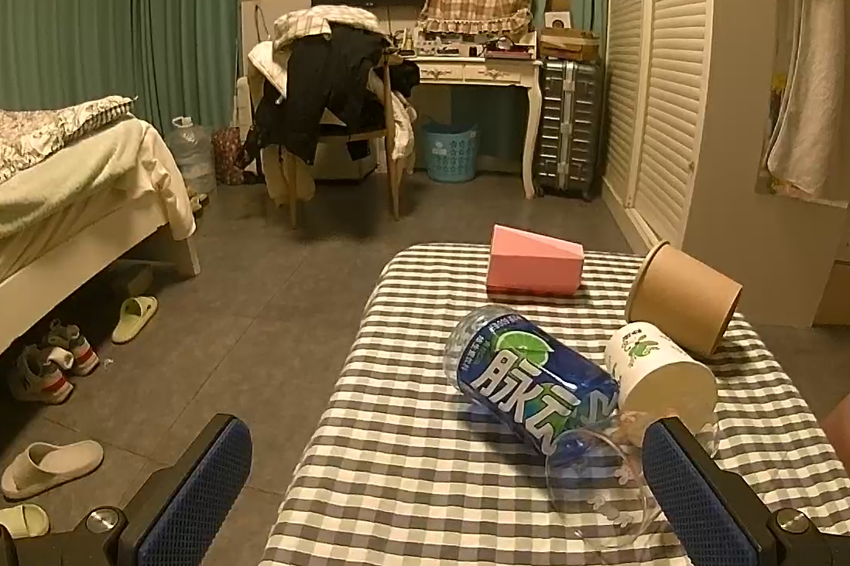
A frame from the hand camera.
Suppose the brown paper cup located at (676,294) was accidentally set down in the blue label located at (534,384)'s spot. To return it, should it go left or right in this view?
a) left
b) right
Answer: b) right
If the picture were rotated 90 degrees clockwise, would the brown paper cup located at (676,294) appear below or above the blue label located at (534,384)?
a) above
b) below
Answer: b) below
